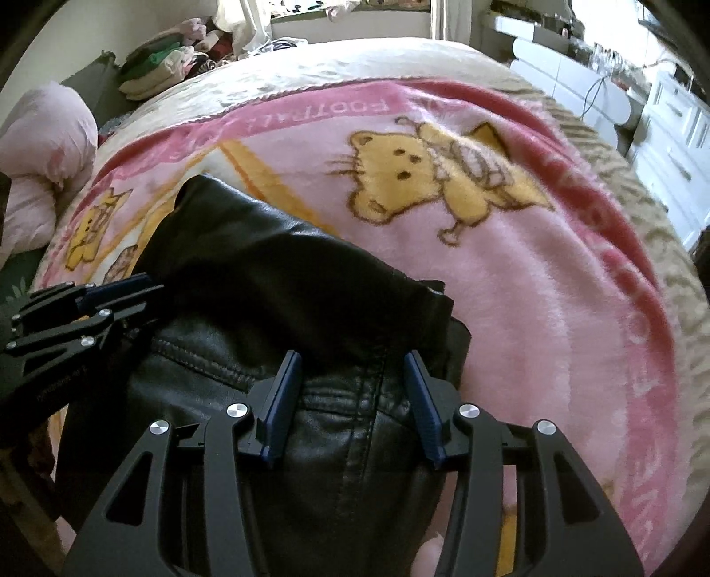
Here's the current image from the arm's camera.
Prompt: Q: distance between the spot at (x=218, y=498) and the spot at (x=402, y=367)?
(a) 402mm
(b) 835mm
(c) 93mm
(d) 193mm
Response: (c)

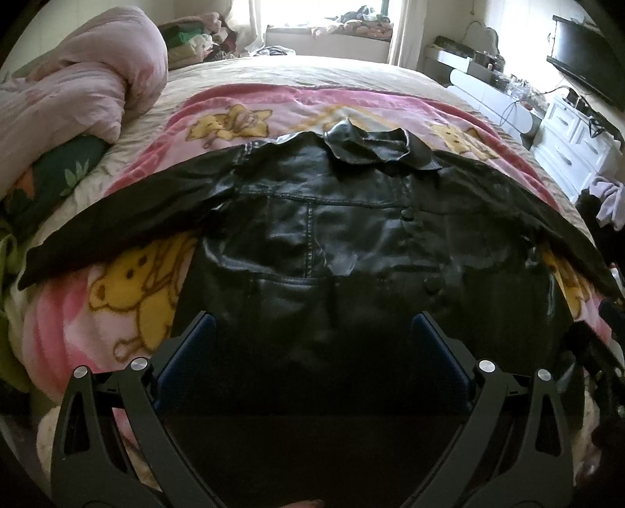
Prompt: Q: distance between the spot at (x=418, y=61) and the spot at (x=488, y=135)?
(a) 2451mm
(b) 4112mm
Response: (a)

